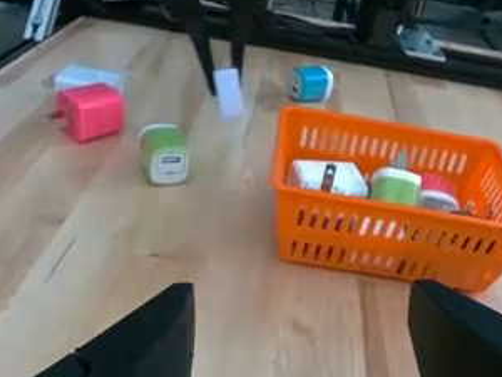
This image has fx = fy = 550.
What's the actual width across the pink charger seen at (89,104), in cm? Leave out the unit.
4.4
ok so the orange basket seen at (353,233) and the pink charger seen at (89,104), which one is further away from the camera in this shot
pink charger
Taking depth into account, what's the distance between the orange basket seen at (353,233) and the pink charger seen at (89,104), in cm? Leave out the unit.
21.7
